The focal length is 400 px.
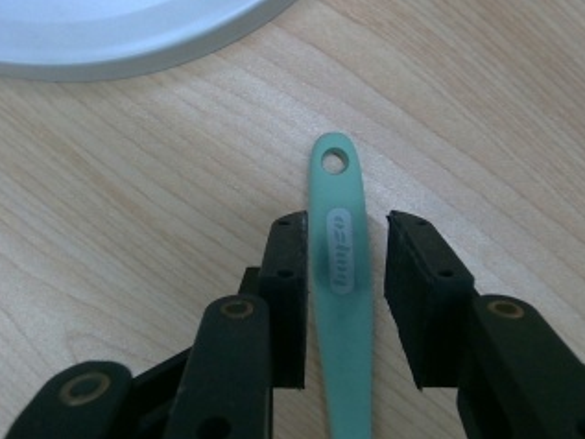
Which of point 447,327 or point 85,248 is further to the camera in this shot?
point 85,248

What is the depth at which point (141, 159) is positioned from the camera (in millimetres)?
126

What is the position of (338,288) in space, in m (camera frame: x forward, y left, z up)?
(0.116, -0.014, -0.020)

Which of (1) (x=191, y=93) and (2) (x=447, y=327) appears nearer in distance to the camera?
(2) (x=447, y=327)

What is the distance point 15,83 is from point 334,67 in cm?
9.8

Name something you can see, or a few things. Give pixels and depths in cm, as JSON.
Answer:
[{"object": "green handle", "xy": [340, 248], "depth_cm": 11.0}]

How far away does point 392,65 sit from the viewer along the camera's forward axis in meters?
0.123

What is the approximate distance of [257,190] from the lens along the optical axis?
0.408 ft

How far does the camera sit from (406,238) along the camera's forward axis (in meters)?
0.085

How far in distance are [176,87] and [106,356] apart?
8.6 cm

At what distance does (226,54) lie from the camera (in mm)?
124

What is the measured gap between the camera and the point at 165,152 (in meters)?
0.125

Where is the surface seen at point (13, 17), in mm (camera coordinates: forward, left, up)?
(117, 78, 57)

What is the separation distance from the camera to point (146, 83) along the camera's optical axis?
4.93 inches

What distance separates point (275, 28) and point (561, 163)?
0.099 metres

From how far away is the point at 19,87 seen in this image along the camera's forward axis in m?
0.127

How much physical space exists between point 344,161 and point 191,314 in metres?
0.067
